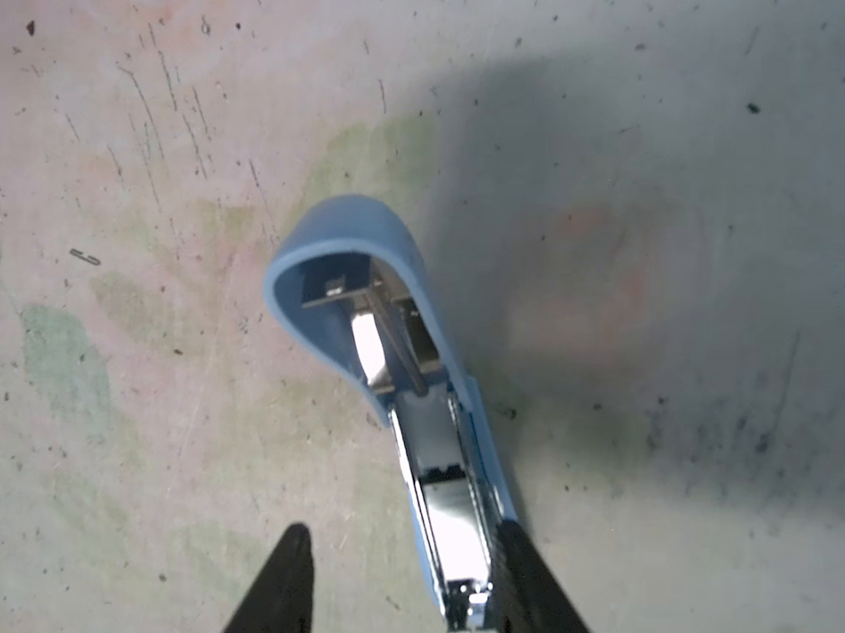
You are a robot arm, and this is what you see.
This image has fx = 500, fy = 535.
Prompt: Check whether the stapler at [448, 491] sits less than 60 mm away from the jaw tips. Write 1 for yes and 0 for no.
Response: 1

